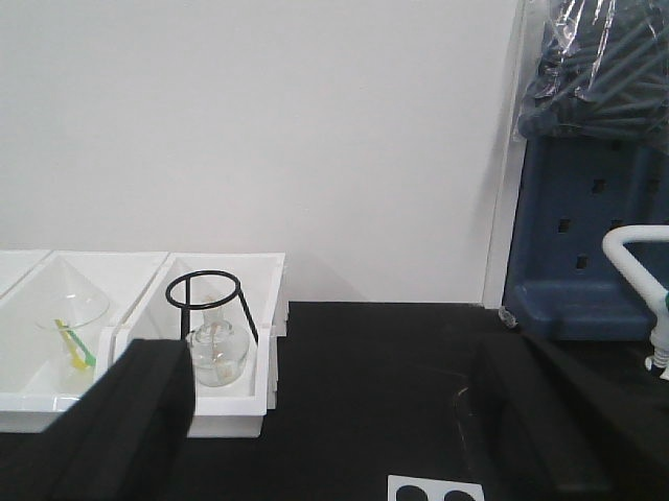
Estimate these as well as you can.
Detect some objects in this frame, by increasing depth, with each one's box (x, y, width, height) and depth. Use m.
1. white curved pipe: [602, 225, 67, 142]; 0.451 m
2. black ring stand: [165, 270, 93, 73]; 0.542 m
3. clear plastic bag: [517, 0, 152, 150]; 0.561 m
4. glass flask: [186, 306, 64, 80]; 0.592 m
5. blue plastic panel: [503, 137, 166, 203]; 0.725 m

